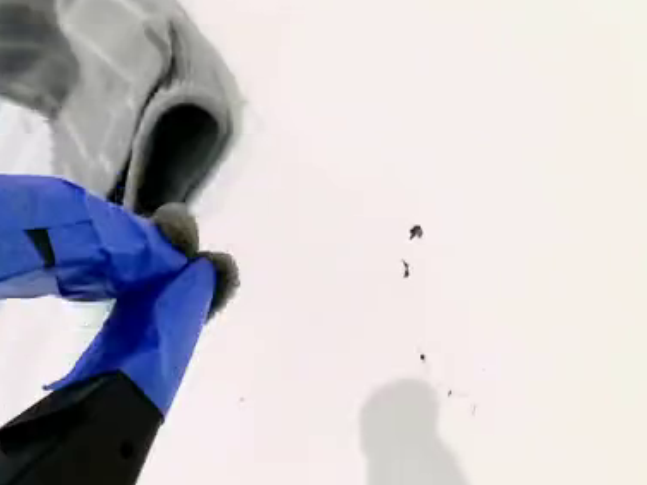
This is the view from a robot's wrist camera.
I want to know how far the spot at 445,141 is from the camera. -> Around 6.9 in.
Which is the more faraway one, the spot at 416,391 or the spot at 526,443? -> The spot at 416,391 is further away.
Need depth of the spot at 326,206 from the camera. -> Around 7.9 in.
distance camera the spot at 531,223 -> It's 5.8 in away.
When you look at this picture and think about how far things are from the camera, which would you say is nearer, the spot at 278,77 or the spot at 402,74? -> The spot at 402,74, I think.
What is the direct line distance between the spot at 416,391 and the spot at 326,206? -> Roughly 2.4 in.
